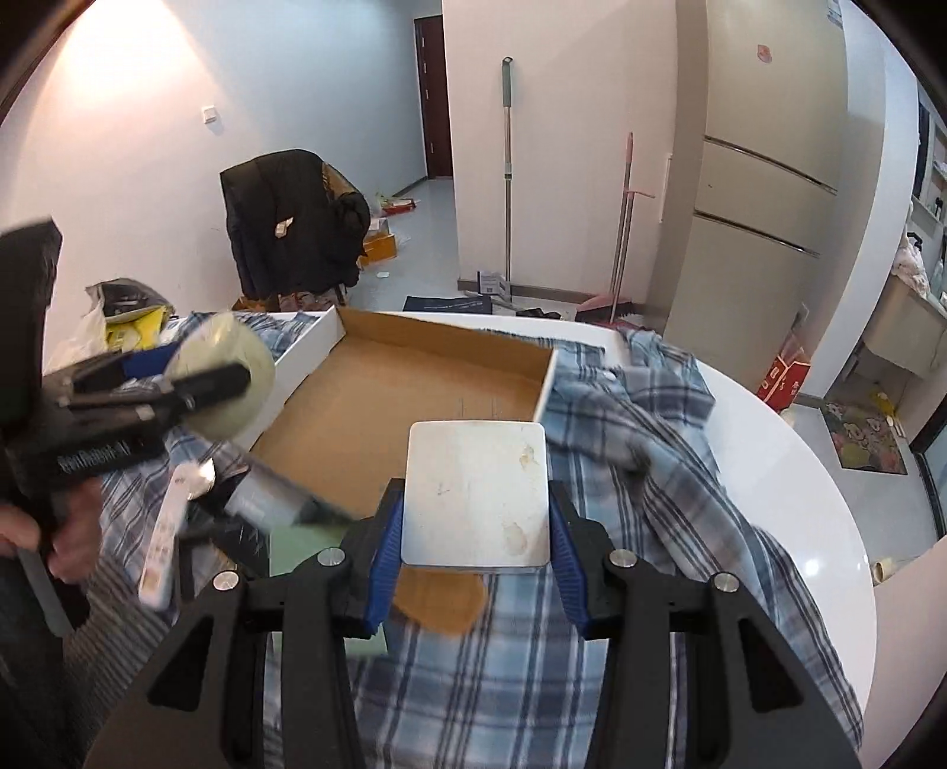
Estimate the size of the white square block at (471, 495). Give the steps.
Real size ≈ 4.4 cm
Endpoints: (405, 495), (547, 497)
Size in the image = √((547 − 405)² + (497 − 495)²) = 142 px
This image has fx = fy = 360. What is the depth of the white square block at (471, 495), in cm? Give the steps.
Distance from the camera = focal length × real size / size in the image = 360 × 4.4 / 142 = 11.2 cm
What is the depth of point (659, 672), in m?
0.043
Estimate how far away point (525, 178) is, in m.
1.344
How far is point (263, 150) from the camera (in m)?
1.577
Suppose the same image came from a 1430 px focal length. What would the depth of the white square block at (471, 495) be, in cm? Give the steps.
Distance from the camera = focal length × real size / size in the image = 1430 × 4.4 / 142 = 44.3 cm
